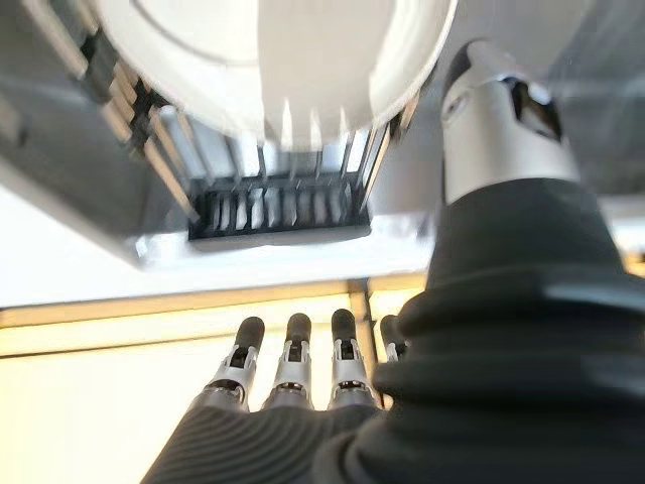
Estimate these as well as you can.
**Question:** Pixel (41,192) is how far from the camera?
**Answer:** Looks like 21.5cm.

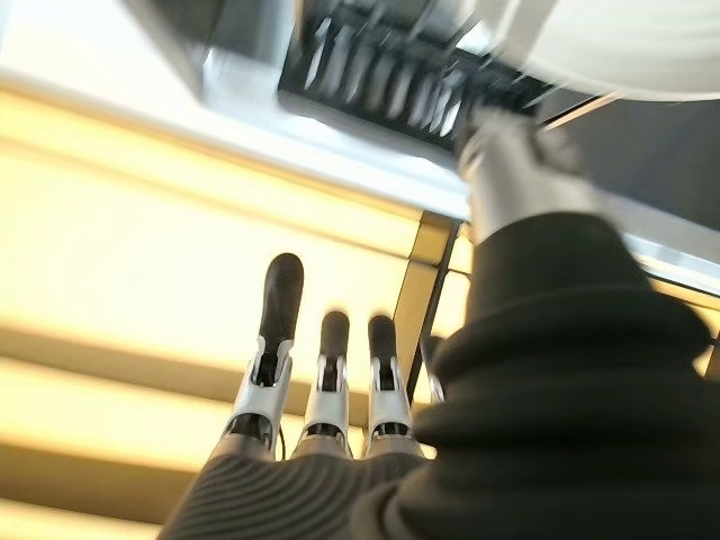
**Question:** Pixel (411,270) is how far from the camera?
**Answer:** Looks like 43.8cm.

